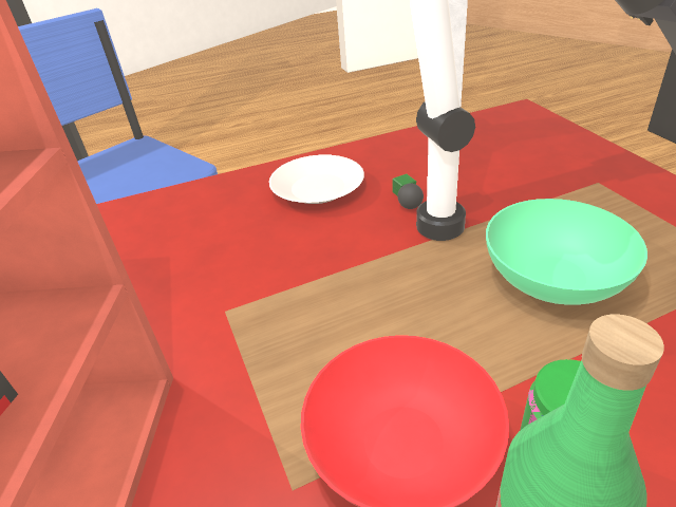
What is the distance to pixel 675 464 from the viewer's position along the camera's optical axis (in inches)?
18.67

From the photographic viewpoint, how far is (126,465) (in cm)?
51.7

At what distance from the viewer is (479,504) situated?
46.4cm

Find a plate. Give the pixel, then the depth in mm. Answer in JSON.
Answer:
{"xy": [316, 179], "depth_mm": 955}

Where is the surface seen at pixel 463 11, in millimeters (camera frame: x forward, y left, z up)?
(2400, -595, 1148)

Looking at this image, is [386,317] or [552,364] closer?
[552,364]

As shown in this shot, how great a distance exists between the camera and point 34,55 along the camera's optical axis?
1.414 metres

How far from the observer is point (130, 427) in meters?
0.551

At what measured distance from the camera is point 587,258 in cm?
70.4

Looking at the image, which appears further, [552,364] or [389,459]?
[389,459]

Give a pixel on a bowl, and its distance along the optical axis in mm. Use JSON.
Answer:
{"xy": [565, 250], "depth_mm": 724}

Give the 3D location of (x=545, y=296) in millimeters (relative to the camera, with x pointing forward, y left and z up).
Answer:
(606, -250, -52)

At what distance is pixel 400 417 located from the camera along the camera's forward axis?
1.767 feet

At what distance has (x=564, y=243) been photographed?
72.8 centimetres

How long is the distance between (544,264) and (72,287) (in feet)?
1.919

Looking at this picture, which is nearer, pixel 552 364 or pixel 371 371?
pixel 552 364

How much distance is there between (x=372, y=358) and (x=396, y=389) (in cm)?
4.3

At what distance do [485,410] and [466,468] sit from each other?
6.0 centimetres

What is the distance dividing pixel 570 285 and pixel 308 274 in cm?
36.1
